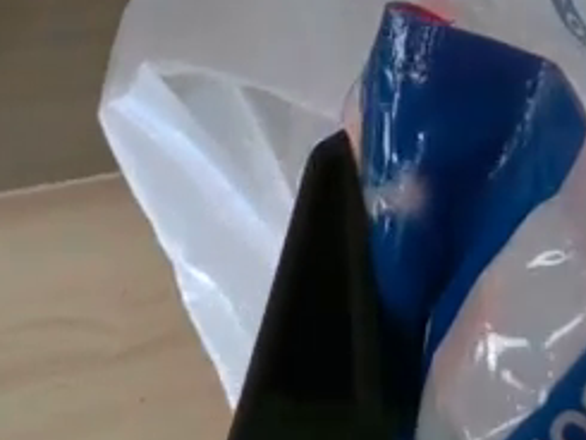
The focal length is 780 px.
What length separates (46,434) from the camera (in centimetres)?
54.8

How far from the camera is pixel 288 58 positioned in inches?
9.77

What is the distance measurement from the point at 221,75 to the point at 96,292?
14.22 inches

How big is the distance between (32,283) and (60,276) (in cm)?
2.0

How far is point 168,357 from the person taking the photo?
58.3 cm

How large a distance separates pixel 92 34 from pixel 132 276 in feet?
0.57

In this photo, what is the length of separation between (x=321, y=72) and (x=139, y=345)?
37.0cm

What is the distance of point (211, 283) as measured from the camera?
23.1 cm

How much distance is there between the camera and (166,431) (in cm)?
58.1

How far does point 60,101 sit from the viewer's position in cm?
53.0

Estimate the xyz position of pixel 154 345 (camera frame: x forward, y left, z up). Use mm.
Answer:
(579, 101, -92)

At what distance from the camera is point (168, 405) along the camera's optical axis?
1.911ft

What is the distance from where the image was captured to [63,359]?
55.4 cm

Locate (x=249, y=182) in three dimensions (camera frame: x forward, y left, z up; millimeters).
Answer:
(226, 12, 11)

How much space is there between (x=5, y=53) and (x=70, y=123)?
0.198 ft

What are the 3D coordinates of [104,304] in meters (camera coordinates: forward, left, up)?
(0.566, 0.134, -0.060)

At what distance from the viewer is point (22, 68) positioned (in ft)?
1.71

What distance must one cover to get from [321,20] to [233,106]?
0.04m
